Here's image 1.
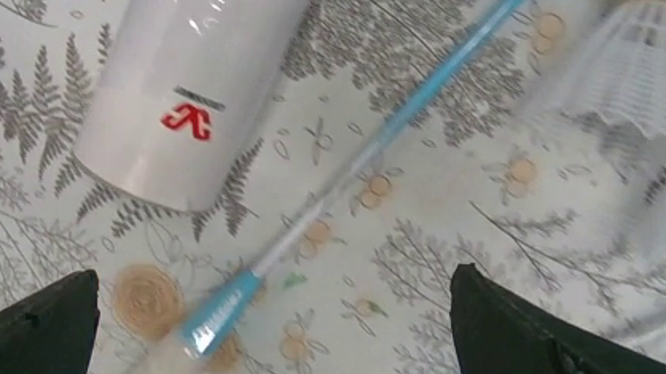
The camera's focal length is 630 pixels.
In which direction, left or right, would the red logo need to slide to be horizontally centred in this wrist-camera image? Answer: Right.
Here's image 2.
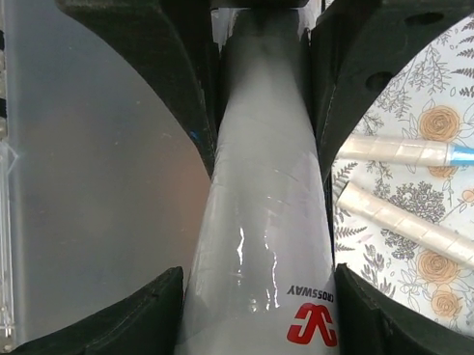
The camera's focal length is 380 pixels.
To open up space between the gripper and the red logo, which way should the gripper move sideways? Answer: Left.
